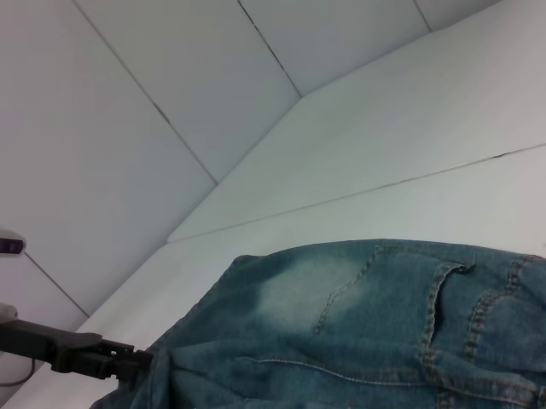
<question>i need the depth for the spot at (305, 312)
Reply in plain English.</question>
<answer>Depth: 467 mm.</answer>
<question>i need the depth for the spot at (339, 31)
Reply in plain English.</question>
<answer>Depth: 1174 mm.</answer>
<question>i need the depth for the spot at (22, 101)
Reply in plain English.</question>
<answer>Depth: 911 mm.</answer>
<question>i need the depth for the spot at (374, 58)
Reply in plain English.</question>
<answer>Depth: 1180 mm.</answer>
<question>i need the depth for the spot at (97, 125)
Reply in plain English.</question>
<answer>Depth: 996 mm.</answer>
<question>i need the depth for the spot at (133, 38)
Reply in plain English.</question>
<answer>Depth: 1058 mm.</answer>
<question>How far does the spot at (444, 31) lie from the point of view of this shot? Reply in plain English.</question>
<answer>It's 1057 mm away.</answer>
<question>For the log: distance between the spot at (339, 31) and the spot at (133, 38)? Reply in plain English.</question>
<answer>About 452 mm.</answer>
